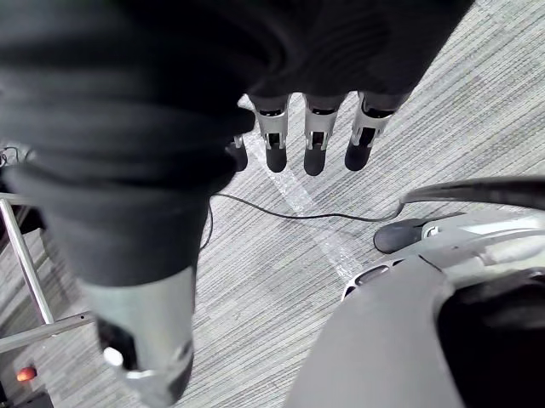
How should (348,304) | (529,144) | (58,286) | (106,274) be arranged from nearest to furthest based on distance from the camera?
(106,274), (348,304), (529,144), (58,286)

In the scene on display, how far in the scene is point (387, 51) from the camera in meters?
0.07

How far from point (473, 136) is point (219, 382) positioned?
85.1 centimetres

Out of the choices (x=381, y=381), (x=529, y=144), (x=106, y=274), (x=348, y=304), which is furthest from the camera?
(x=529, y=144)

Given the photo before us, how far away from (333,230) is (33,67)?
0.60 meters

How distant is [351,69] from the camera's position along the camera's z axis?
0.246 ft

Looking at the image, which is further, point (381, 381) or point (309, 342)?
point (309, 342)

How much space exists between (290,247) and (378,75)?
577 millimetres

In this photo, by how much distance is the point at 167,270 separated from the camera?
0.06 m

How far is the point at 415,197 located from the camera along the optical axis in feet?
0.65

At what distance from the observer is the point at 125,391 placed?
830 mm

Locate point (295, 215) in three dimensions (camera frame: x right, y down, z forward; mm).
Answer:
(74, 2, 628)

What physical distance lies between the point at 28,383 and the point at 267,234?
3.785 feet

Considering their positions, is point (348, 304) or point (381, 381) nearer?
point (381, 381)

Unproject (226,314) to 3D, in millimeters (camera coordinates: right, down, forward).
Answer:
(-106, 273, 705)

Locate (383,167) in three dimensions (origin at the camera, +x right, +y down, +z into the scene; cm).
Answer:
(25.7, -10.4, 56.1)

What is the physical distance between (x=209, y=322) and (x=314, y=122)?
706 millimetres

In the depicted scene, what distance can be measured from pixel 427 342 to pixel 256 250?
0.59 metres

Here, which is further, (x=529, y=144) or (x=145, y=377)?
(x=529, y=144)

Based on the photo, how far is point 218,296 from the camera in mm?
713

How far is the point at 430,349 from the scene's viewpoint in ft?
0.27

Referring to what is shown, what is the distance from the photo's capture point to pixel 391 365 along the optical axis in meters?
0.09

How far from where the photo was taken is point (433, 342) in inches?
3.27
